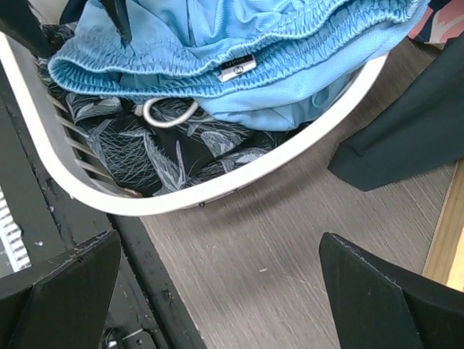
Operator: Do I correct left or right to get aligned with the pink patterned garment at (457, 4)?
Robot: Right
Operator: Looking at this frame, how far are the fingertips from the white drawstring at (164, 125)?
Robot: ~7.7 in
Operator: how far is the dark patterned garment at (152, 161) away from the gripper tips
Robot: ~7.0 in
Operator: How far forward of the tool tip is the pink patterned garment at (457, 4), along the tool axis?
Robot: ~13.5 in
